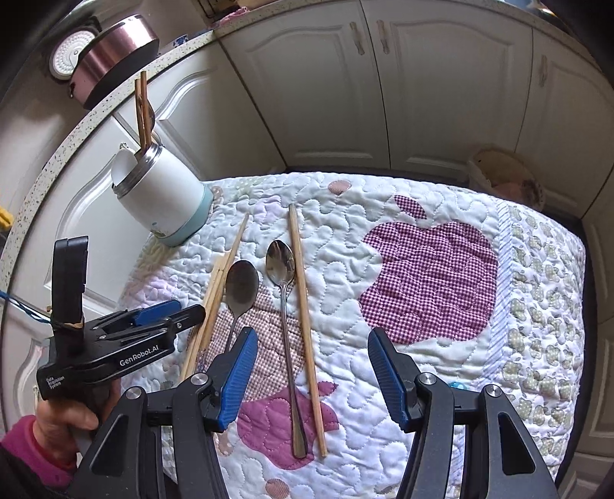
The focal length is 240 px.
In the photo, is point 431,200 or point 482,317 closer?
point 482,317

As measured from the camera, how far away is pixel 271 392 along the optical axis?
177 mm

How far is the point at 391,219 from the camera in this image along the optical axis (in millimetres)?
210

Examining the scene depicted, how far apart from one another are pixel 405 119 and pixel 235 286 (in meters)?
0.725

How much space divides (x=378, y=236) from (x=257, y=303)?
5.01 inches

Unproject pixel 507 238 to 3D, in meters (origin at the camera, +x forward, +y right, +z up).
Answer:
(0.164, 0.188, 0.032)

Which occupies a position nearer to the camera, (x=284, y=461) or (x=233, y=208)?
(x=284, y=461)

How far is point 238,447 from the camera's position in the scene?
161 mm

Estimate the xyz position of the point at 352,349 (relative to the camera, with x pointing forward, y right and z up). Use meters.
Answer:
(0.174, 0.033, -0.060)

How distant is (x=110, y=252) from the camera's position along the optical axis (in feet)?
1.302

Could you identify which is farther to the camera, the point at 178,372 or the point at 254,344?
the point at 178,372

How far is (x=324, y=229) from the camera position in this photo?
9.03 inches

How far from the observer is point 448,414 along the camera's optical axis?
0.181 feet

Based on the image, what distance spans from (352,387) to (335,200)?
177 millimetres

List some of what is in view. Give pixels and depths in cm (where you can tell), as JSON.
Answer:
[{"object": "basket", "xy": [503, 177]}, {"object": "rice cooker", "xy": [108, 54]}, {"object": "single chopstick", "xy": [305, 319], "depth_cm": 19.1}]

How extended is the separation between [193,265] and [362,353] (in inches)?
8.59

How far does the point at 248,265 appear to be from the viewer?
0.222m

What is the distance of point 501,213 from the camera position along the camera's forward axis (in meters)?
0.175
